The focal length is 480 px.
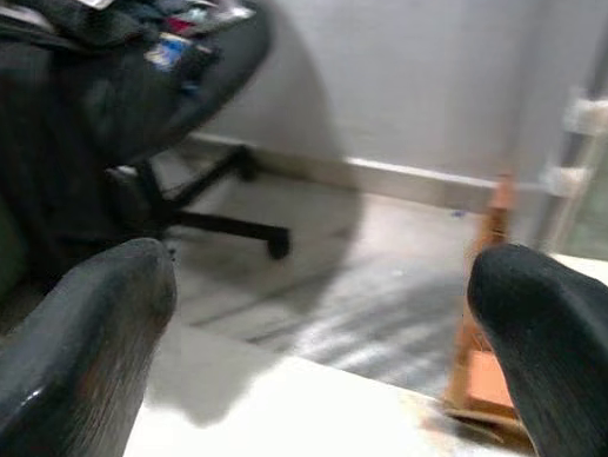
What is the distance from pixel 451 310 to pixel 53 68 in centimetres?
77.7

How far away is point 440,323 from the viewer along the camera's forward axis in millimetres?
918

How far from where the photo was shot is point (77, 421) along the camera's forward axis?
0.059 meters

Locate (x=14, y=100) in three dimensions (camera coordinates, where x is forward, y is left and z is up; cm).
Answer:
(54.3, 33.3, 14.7)

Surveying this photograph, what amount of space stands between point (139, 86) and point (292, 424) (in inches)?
22.80

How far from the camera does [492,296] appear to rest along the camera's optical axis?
0.091 metres

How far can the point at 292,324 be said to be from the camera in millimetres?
938

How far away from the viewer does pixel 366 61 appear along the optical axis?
0.980m

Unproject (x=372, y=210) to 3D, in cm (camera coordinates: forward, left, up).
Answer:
(115.4, -16.2, 4.3)

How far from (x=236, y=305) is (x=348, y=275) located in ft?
0.795

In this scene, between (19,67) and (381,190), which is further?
(381,190)

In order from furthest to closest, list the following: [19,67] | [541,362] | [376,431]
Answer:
1. [376,431]
2. [19,67]
3. [541,362]

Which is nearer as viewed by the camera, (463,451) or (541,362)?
(541,362)

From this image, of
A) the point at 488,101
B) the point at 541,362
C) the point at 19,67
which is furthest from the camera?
the point at 488,101

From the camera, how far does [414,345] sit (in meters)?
0.888

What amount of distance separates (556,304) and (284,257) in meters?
0.996

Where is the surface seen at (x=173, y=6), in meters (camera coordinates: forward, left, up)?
(0.771, 0.211, 0.357)

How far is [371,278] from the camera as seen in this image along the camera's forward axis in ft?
3.301

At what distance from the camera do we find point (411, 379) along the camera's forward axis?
84.1 cm

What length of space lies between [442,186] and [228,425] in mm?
687

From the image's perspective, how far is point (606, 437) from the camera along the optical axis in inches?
2.46

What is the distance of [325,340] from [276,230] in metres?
0.256

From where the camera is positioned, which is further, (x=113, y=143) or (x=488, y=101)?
(x=488, y=101)
